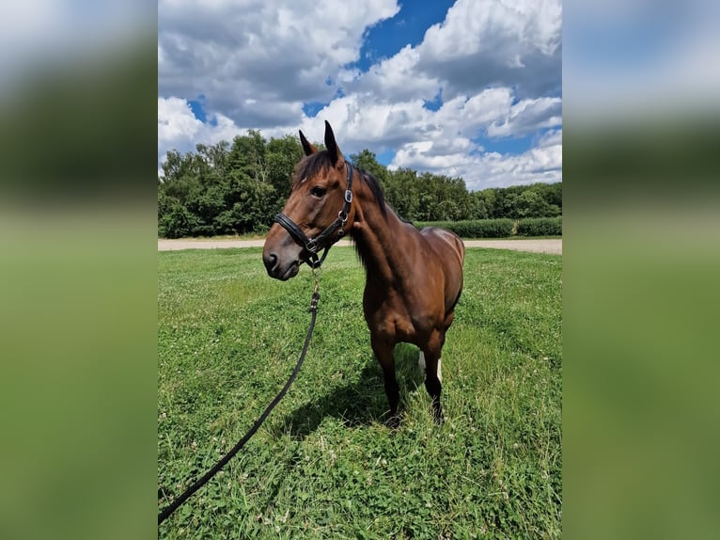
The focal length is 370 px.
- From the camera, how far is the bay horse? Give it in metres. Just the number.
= 2.42
